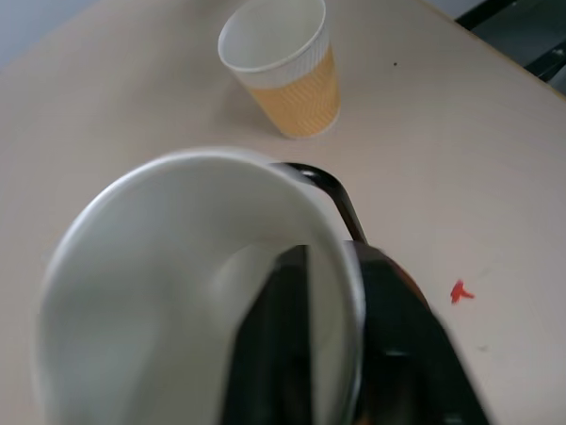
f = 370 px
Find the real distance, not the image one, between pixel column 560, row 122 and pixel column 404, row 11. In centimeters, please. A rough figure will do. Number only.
15

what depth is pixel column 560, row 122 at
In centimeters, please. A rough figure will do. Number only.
23

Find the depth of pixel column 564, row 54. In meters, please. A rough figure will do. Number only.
0.93

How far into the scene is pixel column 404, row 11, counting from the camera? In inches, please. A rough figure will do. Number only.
12

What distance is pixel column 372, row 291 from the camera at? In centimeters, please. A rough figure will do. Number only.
7

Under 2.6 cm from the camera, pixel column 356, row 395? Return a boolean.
False

